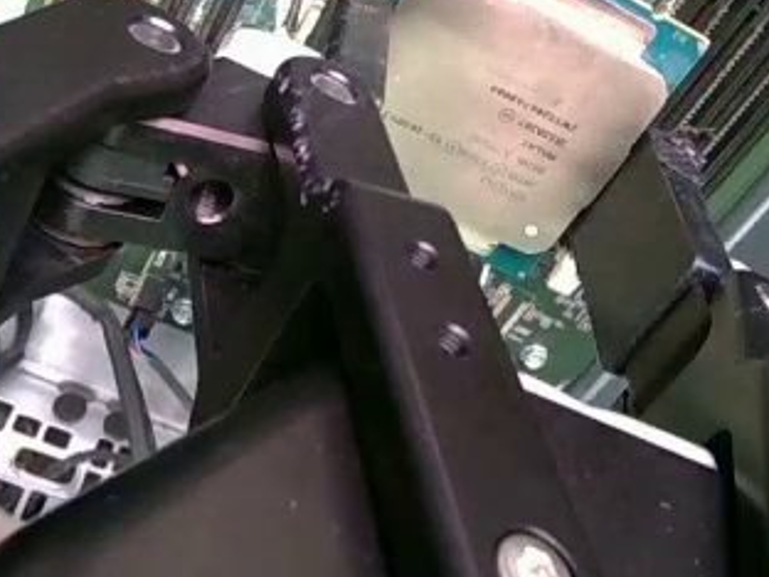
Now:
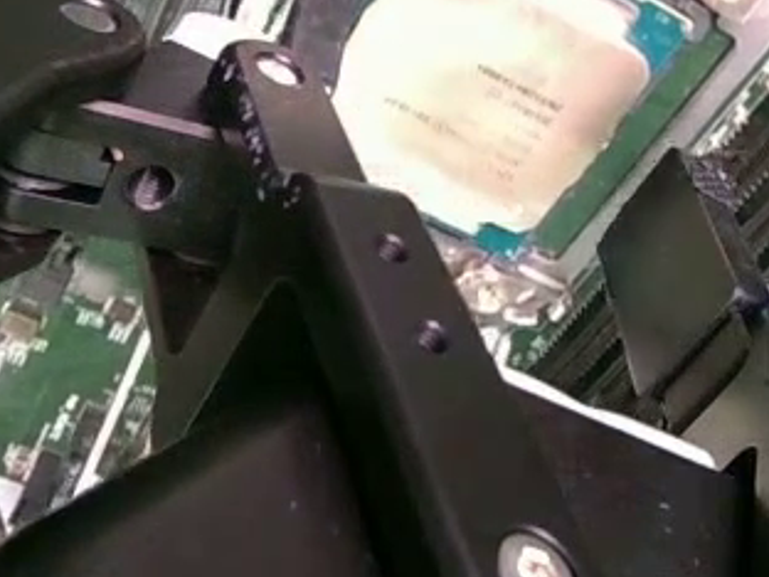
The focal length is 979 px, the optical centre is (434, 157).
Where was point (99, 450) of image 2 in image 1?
hidden
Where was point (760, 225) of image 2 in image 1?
[701, 72]
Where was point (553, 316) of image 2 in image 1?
hidden
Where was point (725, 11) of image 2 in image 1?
out of view
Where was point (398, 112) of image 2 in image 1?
out of view
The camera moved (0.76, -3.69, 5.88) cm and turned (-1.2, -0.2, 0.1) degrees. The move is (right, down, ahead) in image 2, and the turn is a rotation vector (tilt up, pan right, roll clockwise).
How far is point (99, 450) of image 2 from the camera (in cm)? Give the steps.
Same point in image 1: hidden, so can't triangulate
Depth ≈ 21.2 cm
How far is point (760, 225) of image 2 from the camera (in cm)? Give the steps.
Same point in image 1: (701, 72)
Lens distortion: small
Corrected for the turn = (701, 72) rotated by (1.2, 0.2, -0.1) degrees = (705, 51)
Disparity in y = 51 − 225 = -174 px
Pixels from centre = 51 − 157 = -106 px
Depth = (focal length × move down − pixels from centre × move ahead) ÷ disparity = (979 × (-3.69) − (-106) × 5.88) ÷ (-174) = (-3612.51 − (-623.28)) ÷ (-174) = -2989.23 ÷ (-174) = 17.2 cm
